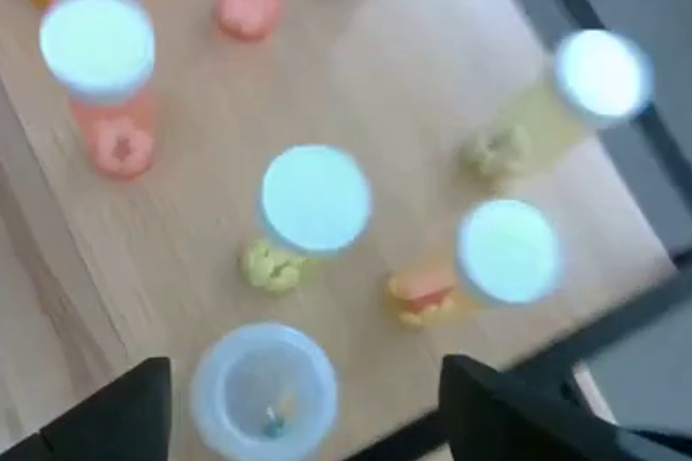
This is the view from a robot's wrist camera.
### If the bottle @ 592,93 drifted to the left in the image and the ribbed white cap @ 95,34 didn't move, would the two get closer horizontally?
yes

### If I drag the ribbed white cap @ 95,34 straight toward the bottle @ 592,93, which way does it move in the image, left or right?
right

